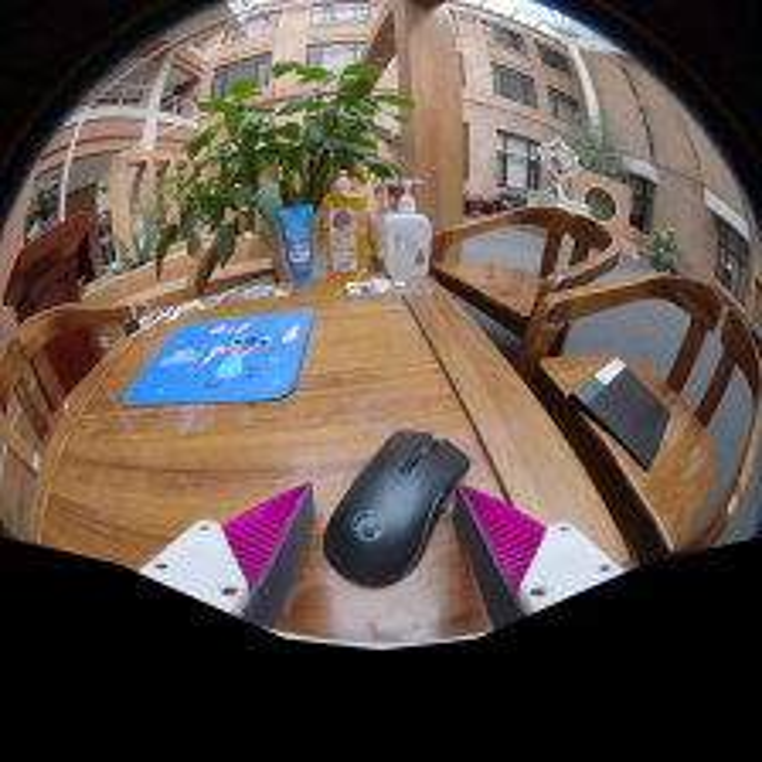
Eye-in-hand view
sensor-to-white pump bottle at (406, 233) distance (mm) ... 498
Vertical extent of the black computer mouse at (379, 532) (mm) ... 37
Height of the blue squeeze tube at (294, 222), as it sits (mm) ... 153
